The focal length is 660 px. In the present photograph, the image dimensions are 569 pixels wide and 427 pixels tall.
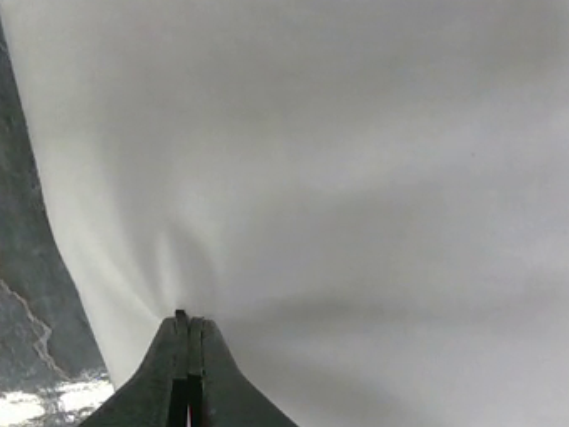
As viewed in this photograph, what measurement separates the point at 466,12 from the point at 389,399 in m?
0.102

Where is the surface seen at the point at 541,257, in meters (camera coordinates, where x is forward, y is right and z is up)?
(0.180, 0.066, -0.012)

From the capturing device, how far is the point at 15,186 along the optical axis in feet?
0.566

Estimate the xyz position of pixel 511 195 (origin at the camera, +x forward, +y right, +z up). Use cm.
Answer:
(17.8, 5.8, 0.5)

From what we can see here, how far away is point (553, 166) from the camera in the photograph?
179 mm

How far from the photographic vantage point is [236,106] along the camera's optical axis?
170mm

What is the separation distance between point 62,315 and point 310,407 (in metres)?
0.073

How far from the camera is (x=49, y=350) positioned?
0.580 feet

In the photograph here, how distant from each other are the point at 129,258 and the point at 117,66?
4.9 cm

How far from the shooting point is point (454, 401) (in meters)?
0.180

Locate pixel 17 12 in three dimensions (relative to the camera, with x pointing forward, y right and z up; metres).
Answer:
(0.163, -0.069, 0.052)

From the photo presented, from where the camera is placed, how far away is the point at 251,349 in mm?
172

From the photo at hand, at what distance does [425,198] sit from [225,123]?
0.182 ft

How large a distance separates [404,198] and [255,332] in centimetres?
5.2

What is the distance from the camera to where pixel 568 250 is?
0.593ft

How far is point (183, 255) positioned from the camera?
0.550 feet

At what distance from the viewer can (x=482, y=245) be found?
17.8cm

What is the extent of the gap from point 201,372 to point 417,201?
0.088 meters
